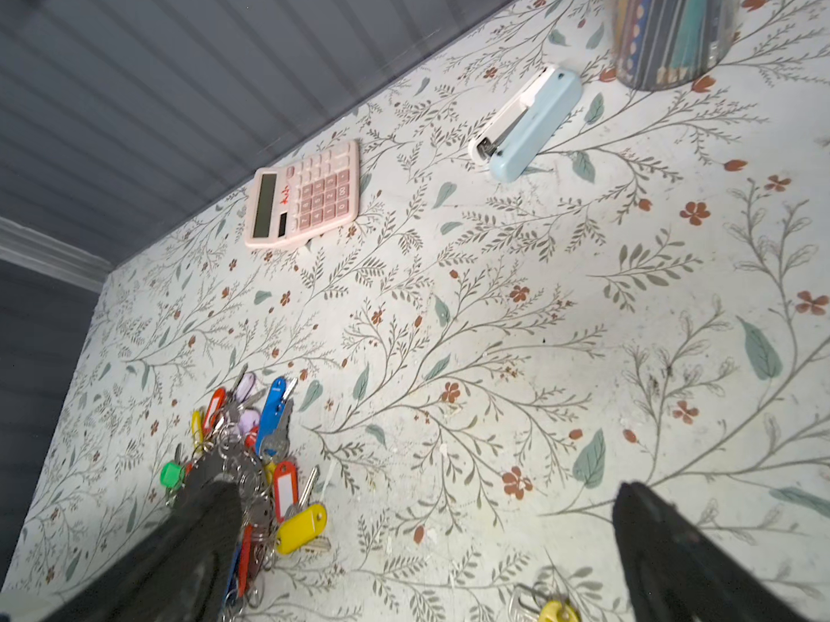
**Which way, and how far, should the hand shift sideways to be centered on the yellow-tagged key at (x=304, y=526)?**
0.097 m to the left or so.

**Looking at the gripper, is the floral table cover at (x=702, y=313) off to its left or its right?**
That's right.

**Where is the stapler at (x=506, y=146) relative to my fingertips, in my own frame?**
About 0.071 m to the right, 0.037 m up and 0.281 m forward.

